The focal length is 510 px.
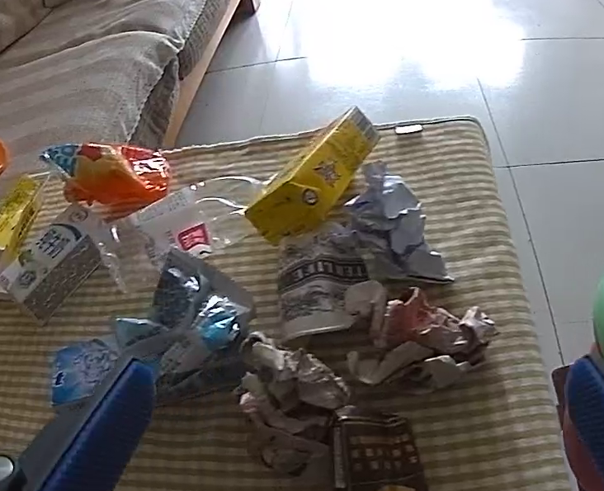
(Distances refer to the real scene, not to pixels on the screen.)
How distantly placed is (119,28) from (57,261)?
840mm

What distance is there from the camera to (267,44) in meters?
1.658

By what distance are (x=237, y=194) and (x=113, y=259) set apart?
0.116 meters

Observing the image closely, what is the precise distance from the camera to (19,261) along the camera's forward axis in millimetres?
420

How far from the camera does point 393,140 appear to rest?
1.563ft

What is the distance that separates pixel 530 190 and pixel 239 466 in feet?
2.964

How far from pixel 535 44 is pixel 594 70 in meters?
0.224

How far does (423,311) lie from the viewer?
0.314 m

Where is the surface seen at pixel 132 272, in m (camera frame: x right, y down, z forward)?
(-0.136, 0.023, 0.391)

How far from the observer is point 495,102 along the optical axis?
3.965 feet

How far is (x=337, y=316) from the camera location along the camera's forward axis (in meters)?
0.325

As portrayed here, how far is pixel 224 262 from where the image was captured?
0.422 metres

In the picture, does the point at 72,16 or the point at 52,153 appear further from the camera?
the point at 72,16

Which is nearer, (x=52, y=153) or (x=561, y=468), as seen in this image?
(x=561, y=468)

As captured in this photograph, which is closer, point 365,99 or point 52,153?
point 52,153

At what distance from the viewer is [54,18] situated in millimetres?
1266

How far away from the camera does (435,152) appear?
1.486 ft

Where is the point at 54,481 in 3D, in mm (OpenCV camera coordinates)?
(-43, 40, 73)

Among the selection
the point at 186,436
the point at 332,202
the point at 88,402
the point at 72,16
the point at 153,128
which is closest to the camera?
the point at 88,402

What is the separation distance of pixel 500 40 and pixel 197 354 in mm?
1479

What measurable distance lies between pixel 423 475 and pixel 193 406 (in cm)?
16.5

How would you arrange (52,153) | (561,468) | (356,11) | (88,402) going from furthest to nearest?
(356,11) > (52,153) > (561,468) > (88,402)

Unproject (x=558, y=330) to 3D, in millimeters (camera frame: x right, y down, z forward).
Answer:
(431, 151, 778)
